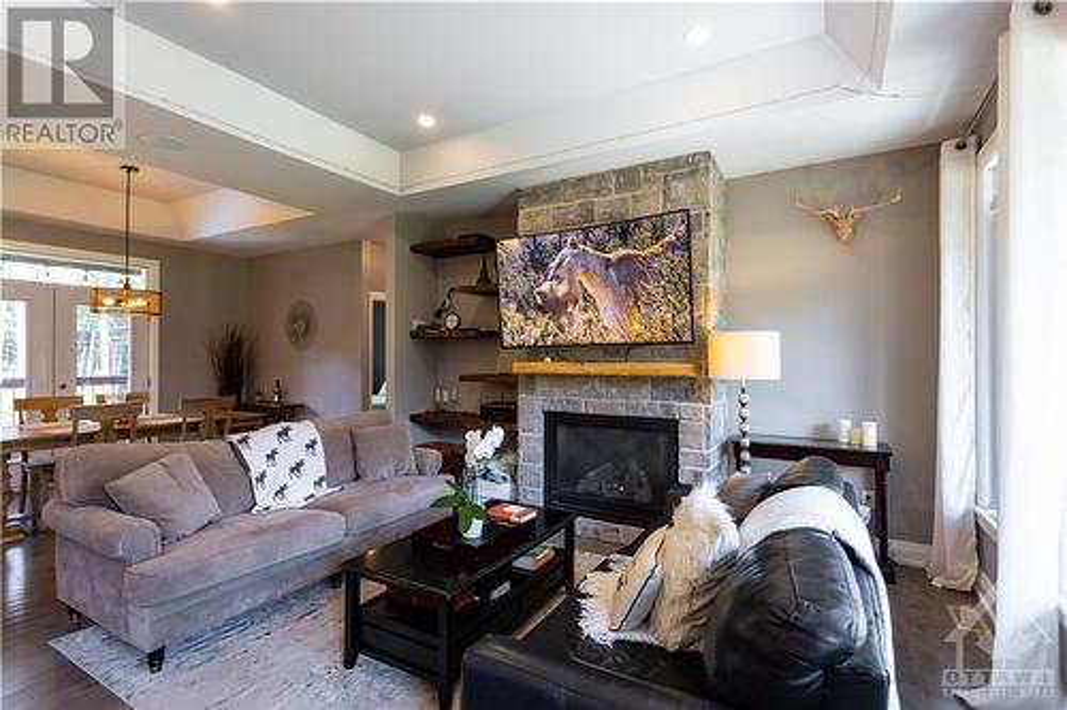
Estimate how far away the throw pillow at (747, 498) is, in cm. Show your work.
Opposite edges: (768, 475), (731, 515)
Actual size: about 25.6 cm
Apparent size = sqrt((768 - 731)^2 + (515 - 475)^2) = 54 px
Focal length: about 520 px
Distance from the camera = focal length * actual size / apparent size = 520 * 25.6 / 54 = 246.5 cm
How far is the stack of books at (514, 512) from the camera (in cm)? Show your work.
Opposite edges: (486, 510), (536, 517)
Actual size: about 27.0 cm
Apparent size = sqrt((536 - 486)^2 + (517 - 510)^2) = 50 px
Distance from the camera = focal length * actual size / apparent size = 520 * 27.0 / 50 = 280.8 cm
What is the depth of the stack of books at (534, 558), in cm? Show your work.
Opposite edges: (517, 568), (553, 547)
Actual size: about 22.0 cm
Apparent size = sqrt((553 - 517)^2 + (568 - 547)^2) = 42 px
Distance from the camera = focal length * actual size / apparent size = 520 * 22.0 / 42 = 272.4 cm
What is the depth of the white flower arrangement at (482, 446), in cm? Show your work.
Opposite edges: (477, 429), (477, 467)
Actual size: about 17.9 cm
Apparent size = 467 - 429 = 38 px
Distance from the camera = focal length * actual size / apparent size = 520 * 17.9 / 38 = 244.9 cm
